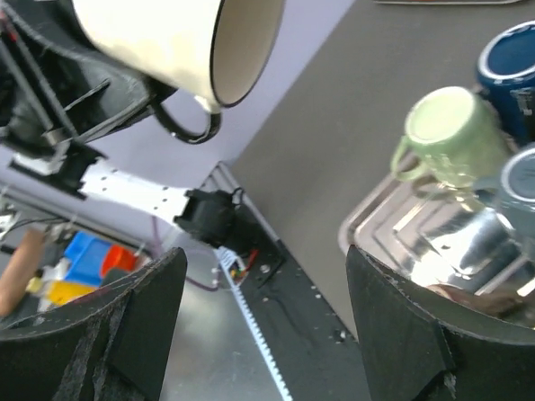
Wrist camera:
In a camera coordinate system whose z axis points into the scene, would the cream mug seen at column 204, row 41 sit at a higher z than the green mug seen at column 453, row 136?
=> No.
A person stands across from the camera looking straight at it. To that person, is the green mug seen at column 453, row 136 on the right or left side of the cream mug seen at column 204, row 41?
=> Left.
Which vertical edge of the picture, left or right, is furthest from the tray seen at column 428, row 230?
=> Left.
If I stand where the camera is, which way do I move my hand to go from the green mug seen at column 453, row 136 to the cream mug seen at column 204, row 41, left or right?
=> Left.
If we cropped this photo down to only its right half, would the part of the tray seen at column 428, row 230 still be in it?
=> Yes.
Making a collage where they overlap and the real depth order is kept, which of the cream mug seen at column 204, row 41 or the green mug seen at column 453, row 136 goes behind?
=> The green mug.
